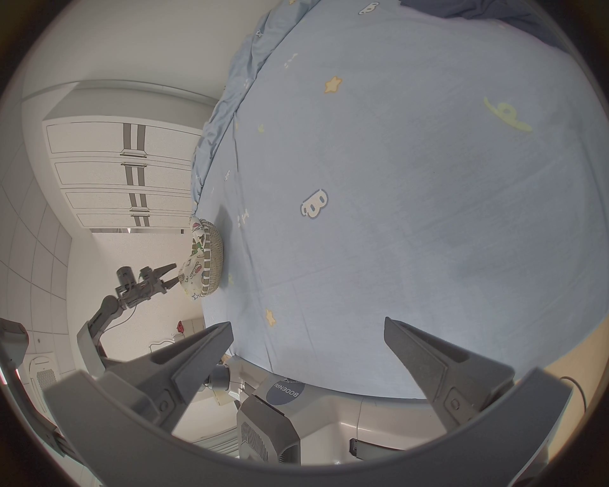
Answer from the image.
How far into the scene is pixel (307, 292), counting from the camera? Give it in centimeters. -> 23.5 centimeters
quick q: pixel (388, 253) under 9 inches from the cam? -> yep
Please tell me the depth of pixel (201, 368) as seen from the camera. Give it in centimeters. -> 5.5 centimeters
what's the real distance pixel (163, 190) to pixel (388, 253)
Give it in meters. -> 2.000 meters
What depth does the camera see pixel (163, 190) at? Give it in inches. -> 52.0 inches
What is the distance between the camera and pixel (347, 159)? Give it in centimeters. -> 18.6 centimeters
